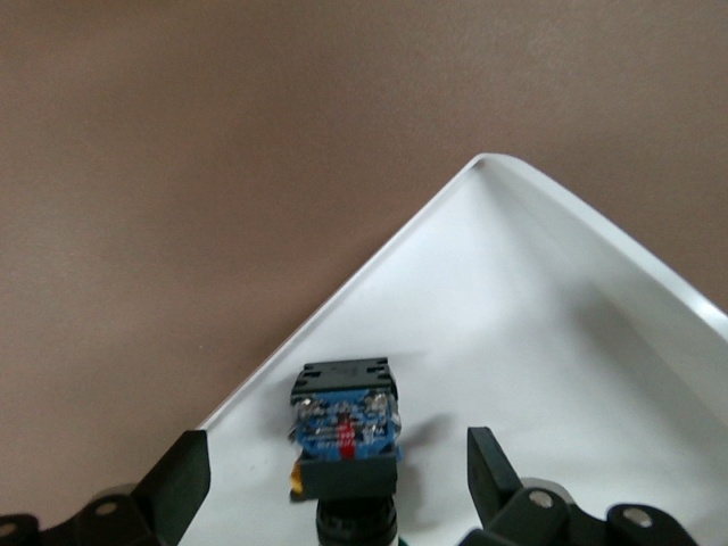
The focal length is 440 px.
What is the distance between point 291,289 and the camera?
0.801ft

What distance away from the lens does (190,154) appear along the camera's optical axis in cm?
23.3

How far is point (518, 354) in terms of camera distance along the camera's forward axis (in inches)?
9.07

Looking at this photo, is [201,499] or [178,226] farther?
[178,226]

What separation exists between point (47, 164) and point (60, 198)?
0.019 meters

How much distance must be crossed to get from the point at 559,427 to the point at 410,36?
216mm

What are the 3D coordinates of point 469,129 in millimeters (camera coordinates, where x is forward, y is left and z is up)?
(229, -53, 76)

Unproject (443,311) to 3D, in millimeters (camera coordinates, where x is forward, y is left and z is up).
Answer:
(230, -40, -19)

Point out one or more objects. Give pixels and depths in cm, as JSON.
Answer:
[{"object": "drawer floor", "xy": [547, 317], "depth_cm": 22.8}, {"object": "button", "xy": [344, 423], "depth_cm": 18.3}]

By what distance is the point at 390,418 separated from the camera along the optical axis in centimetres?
18.3

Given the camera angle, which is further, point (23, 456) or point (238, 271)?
point (23, 456)

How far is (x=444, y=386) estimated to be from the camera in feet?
0.757

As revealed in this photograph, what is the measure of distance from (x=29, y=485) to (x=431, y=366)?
256 millimetres

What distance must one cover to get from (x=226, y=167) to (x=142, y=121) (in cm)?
5.0

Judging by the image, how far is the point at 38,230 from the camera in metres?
0.242

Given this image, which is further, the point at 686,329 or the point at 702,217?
the point at 702,217

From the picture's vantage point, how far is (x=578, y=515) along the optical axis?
10.3 centimetres

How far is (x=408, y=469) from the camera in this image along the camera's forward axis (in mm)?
229
